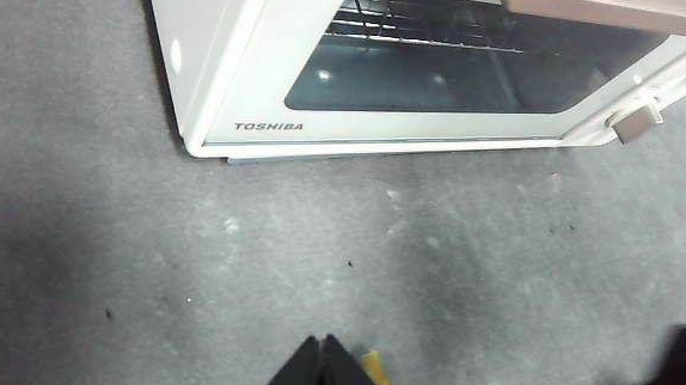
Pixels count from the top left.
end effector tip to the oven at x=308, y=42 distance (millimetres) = 161
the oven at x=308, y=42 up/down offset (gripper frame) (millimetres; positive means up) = 60
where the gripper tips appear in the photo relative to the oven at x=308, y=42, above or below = below
